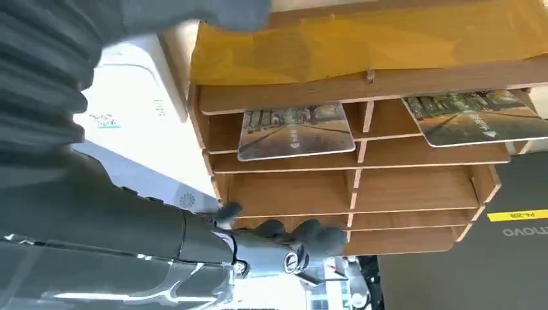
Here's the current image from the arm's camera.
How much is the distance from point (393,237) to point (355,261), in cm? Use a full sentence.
The actual distance between point (393,237) and point (355,261) is close to 178.7 centimeters.

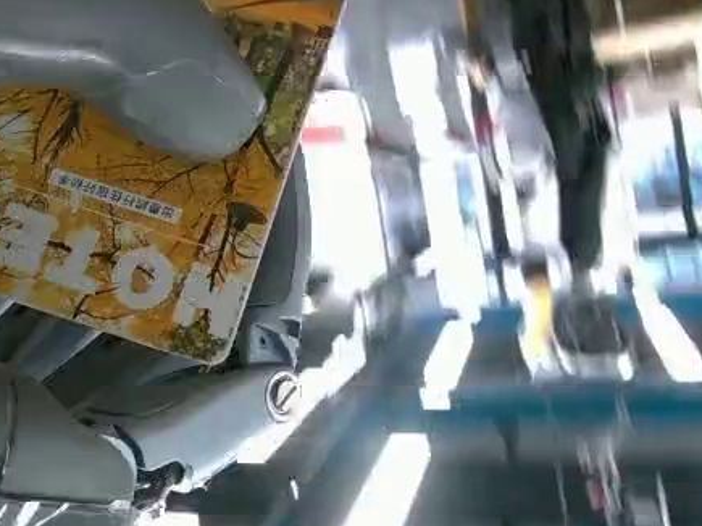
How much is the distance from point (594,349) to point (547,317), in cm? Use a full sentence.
The actual distance between point (594,349) and point (547,317) is close to 16.6 centimeters.

